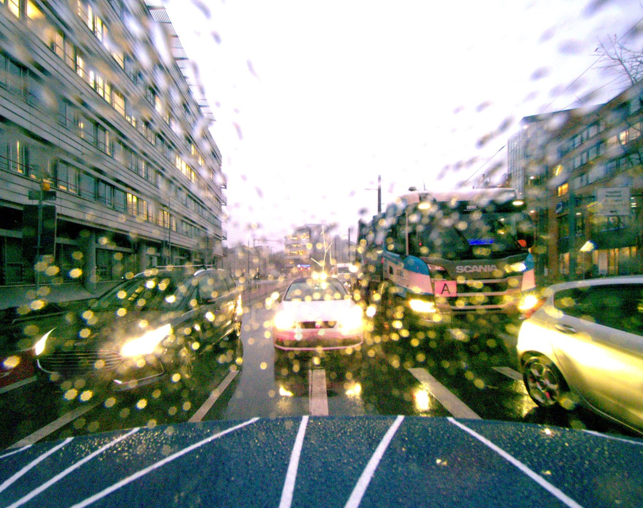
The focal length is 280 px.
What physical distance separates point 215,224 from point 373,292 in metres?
39.3

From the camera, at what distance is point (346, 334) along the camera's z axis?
16.4 feet

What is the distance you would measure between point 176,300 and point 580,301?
701 centimetres

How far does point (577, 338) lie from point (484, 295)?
264 centimetres

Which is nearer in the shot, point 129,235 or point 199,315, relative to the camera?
point 199,315

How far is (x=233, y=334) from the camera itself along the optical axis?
644cm

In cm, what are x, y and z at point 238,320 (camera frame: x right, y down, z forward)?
(-213, 170, 699)

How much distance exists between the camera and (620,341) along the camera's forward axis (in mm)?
2819

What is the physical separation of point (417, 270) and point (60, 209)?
16.7 metres

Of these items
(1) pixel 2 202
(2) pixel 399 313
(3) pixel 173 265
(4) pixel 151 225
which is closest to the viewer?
(2) pixel 399 313

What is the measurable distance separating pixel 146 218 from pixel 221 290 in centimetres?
1991

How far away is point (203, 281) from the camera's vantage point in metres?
5.37

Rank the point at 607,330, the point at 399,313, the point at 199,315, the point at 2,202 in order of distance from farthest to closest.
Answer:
the point at 2,202 > the point at 399,313 > the point at 199,315 > the point at 607,330

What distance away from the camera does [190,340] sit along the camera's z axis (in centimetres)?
409

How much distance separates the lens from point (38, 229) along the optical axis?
32.6 feet

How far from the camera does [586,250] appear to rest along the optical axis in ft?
141

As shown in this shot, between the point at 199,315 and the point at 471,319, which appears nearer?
the point at 199,315

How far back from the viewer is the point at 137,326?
12.2 feet

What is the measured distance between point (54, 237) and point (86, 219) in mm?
5879

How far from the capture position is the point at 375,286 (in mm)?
7950

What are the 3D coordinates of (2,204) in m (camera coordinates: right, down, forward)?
(-12.61, -1.94, 10.58)

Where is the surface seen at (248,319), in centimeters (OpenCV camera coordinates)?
(-277, 247, 1026)

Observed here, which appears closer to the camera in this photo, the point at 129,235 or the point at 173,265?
the point at 129,235
